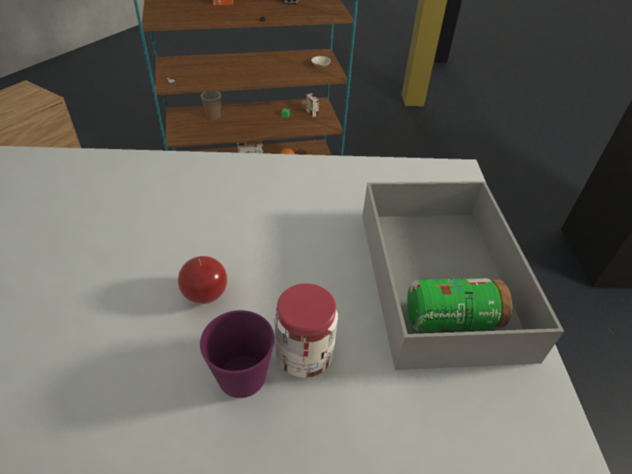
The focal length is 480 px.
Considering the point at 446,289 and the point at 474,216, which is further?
the point at 474,216

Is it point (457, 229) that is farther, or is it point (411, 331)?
point (457, 229)

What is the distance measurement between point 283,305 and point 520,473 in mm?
327

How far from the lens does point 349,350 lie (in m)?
0.645

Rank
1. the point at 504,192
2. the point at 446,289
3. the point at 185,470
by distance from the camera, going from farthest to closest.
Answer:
1. the point at 504,192
2. the point at 446,289
3. the point at 185,470

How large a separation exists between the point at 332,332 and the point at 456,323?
17.5cm

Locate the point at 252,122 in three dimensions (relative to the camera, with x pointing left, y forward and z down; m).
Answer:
(0.280, 2.114, -0.506)

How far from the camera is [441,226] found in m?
0.826

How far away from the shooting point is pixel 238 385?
0.553 m

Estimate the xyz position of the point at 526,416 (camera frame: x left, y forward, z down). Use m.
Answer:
(-0.258, 0.588, 0.220)

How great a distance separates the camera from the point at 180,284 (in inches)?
25.92

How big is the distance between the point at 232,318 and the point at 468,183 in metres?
0.456

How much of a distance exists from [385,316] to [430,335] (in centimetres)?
10.7

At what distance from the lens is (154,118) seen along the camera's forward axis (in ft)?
8.386

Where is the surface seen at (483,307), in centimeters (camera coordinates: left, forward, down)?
(-21.8, 62.7, 9.2)

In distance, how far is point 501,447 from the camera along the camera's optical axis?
56.0 cm

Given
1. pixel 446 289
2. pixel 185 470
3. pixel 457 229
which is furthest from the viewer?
pixel 457 229

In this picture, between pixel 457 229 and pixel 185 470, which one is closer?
pixel 185 470

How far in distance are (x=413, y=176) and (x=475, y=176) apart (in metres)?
0.124

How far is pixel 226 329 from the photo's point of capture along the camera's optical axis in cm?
59.2

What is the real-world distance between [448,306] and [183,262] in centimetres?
40.0

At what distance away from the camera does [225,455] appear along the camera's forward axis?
0.540m

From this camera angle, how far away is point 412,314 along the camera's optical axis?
656 millimetres
